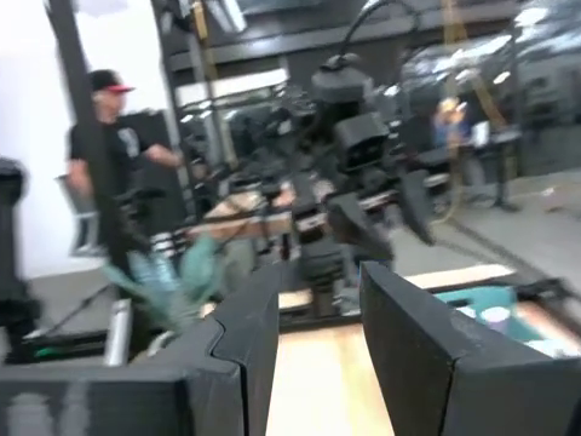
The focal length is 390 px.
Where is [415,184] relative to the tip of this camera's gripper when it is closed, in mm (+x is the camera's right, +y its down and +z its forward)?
(117, -51, 291)

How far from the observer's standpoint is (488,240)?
11.156ft

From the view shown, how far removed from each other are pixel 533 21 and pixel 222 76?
3.483 m

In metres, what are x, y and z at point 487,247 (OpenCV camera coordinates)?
(1.609, 0.242, 3.203)

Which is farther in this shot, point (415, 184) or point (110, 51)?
point (110, 51)

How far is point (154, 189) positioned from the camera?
6.661 feet

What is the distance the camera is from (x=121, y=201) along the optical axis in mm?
686

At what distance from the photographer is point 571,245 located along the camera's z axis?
9.820ft

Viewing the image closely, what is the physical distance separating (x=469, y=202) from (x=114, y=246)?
456.2 cm

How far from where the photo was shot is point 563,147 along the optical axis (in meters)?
4.506

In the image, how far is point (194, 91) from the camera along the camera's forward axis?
12.323ft

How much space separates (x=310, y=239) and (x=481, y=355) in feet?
2.091

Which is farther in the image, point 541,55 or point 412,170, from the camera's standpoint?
point 541,55

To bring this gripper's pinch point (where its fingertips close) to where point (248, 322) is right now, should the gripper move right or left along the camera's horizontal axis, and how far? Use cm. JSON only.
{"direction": "left", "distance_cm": 1.8}

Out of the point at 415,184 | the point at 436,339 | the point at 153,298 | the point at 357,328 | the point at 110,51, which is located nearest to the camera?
the point at 436,339

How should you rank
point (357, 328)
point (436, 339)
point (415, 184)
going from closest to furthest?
1. point (436, 339)
2. point (415, 184)
3. point (357, 328)

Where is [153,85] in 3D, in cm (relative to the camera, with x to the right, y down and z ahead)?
(-127.3, -122.9, 361.4)

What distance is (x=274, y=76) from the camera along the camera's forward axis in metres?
4.264

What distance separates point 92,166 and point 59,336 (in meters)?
0.379

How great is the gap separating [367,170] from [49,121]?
13.742 ft

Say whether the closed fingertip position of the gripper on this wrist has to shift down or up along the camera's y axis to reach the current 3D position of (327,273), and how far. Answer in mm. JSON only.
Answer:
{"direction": "down", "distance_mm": 83}

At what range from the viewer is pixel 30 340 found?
76.9 centimetres

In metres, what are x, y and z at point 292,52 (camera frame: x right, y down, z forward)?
(0.021, -1.792, 4.234)

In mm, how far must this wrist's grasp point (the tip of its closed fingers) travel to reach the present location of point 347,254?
615

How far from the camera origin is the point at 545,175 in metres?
4.590

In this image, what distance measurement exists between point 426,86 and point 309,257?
4349 mm
